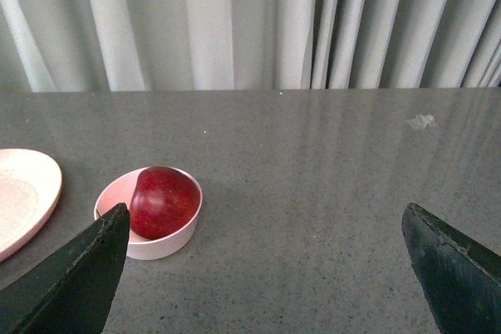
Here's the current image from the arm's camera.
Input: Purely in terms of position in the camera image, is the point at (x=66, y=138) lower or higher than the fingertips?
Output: Higher.
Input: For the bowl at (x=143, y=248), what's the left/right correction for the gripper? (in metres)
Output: Left 0.108 metres.
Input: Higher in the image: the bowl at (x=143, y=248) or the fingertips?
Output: The fingertips.
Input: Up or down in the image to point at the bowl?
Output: Down.
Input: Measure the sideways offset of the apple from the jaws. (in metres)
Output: Left 0.086 metres.
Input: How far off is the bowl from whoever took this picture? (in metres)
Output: 0.344 metres.
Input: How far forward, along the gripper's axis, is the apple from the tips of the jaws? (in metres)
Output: 0.194 metres.
